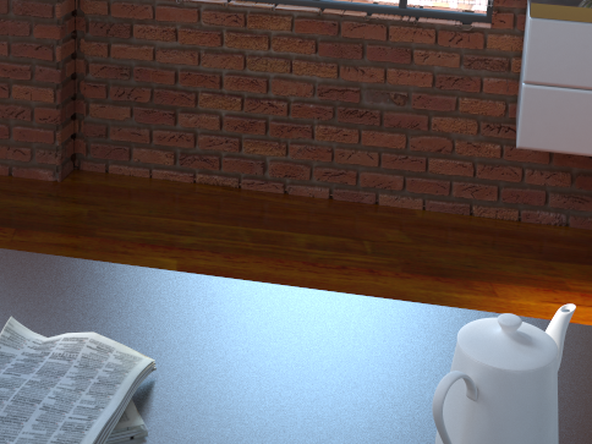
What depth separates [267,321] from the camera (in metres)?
1.33

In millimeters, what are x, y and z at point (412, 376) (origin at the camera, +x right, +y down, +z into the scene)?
(129, 166, 1231)

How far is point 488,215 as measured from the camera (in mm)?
3898

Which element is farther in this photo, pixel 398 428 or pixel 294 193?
pixel 294 193

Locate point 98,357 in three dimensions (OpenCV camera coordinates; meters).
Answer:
(-0.20, 0.14, 1.17)

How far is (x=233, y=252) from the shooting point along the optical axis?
356 centimetres

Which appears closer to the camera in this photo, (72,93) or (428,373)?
(428,373)

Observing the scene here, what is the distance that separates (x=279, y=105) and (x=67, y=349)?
2.76m

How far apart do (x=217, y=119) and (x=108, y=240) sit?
64cm

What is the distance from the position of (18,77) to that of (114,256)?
848mm

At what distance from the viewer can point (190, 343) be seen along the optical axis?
50.2 inches

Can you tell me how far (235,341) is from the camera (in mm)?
1281

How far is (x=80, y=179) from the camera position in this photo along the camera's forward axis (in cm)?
406

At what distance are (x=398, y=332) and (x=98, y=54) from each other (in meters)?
2.86

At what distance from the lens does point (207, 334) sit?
129 cm

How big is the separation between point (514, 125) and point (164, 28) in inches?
51.0

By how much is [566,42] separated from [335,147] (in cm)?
100

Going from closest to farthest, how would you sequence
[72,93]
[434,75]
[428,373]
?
1. [428,373]
2. [434,75]
3. [72,93]

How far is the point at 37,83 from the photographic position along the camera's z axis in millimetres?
3898

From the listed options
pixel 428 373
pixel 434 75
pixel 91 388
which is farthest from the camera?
pixel 434 75

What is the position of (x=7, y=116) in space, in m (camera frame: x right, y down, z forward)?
(-1.05, -0.38, 3.96)

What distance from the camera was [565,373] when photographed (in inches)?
49.2

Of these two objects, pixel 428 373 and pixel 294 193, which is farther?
pixel 294 193
